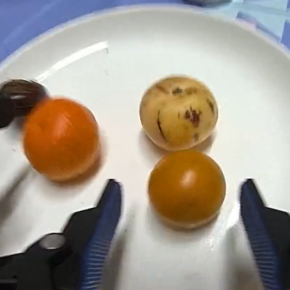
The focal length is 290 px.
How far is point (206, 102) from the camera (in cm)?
15.2
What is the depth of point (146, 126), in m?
0.159
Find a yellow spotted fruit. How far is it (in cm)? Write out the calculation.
Location: (178, 111)
Opposite edges: (140, 117), (218, 107)
Size in pixels = √((218 − 140)² + (117 − 107)²) = 79 px
Physical size ≈ 4.3 cm
Depth = focal length × physical size ÷ size in pixels = 290 × 4.3 ÷ 79 = 15.8 cm
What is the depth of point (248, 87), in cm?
19.8
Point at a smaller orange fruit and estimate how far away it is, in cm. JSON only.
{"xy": [187, 189], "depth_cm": 12.3}
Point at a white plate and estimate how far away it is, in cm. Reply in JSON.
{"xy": [278, 69], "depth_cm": 18.6}
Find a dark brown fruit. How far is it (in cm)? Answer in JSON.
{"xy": [22, 90], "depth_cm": 17.7}
